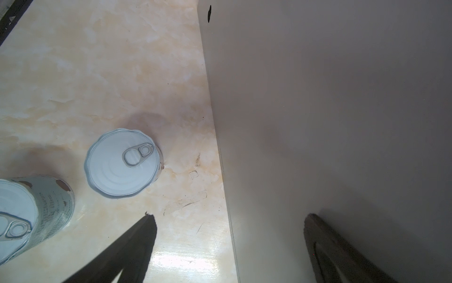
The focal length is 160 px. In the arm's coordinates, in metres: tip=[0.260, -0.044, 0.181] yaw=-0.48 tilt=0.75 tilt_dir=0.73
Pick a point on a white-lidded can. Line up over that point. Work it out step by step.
White-lidded can: pixel (124, 157)
Spot straight below the gripper: (193, 192)
Gap right in the image ≈ -0.087 m
Gap up in the image ≈ 0.045 m
Image right, in the arm's axes = (cos(yaw), sin(yaw)) = (cos(-0.48), sin(-0.48)) = (0.887, -0.462)
Image up, in the arm's axes = (-sin(yaw), cos(yaw)) = (0.462, 0.887)
Move = gap right · image right + gap up · image up = -0.087 · (0.887, -0.462) + 0.045 · (0.462, 0.887) = (-0.056, 0.080) m
Goal = tip + move = (0.260, -0.044) + (-0.056, 0.080) = (0.204, 0.036) m
Length of the move = √((-0.056)² + 0.080²) = 0.098 m
Lined up already (within 0.02 m)? 0.098 ≥ 0.02, so no
